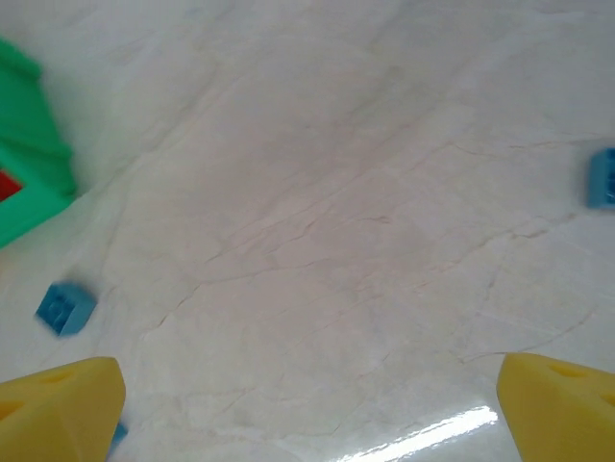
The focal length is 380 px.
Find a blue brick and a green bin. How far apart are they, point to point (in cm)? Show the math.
Blue brick: pixel (66, 308), depth ≈ 29.8 cm
Green bin: pixel (29, 164), depth ≈ 27.5 cm
Difference in the image plane ≈ 11.1 cm
Depth difference = 29.8 - 27.5 = 2.3 cm
Total distance = √(difference in the image plane² + depth difference²) = √(11.1² + 2.3²) = 11.3 cm
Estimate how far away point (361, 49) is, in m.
0.26
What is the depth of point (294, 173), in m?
0.27
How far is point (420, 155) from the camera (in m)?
0.25
